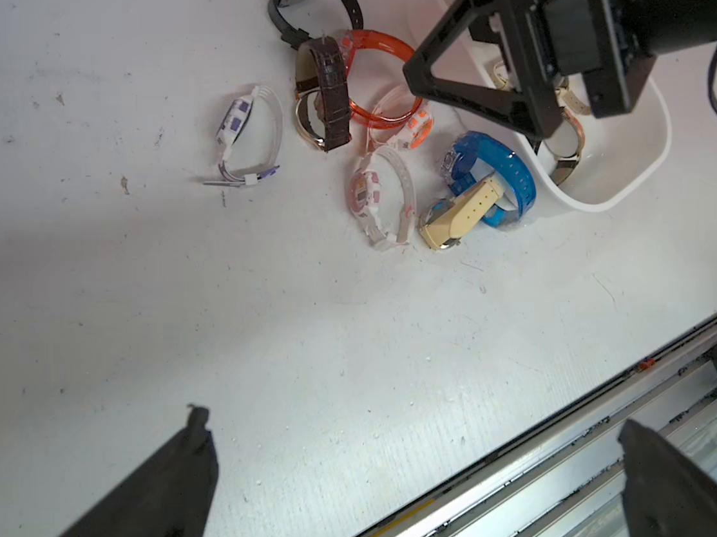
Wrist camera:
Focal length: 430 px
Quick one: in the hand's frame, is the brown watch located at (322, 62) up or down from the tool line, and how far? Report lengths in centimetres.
It's 4.3 centimetres up in the gripper's frame.
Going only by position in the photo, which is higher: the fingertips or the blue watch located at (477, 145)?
In the photo, the blue watch located at (477, 145) appears higher than the fingertips.
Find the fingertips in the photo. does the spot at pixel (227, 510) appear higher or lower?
In the photo, the spot at pixel (227, 510) appears lower than the fingertips.
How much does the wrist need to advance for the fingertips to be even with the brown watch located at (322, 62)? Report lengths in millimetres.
215 millimetres in the pointing direction.
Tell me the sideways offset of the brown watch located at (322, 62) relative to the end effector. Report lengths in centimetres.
5.5 centimetres left or so.
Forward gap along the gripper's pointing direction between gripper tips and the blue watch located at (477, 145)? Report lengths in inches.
9.4 inches along the approach axis.
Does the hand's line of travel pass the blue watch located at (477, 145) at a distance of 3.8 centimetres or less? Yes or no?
No
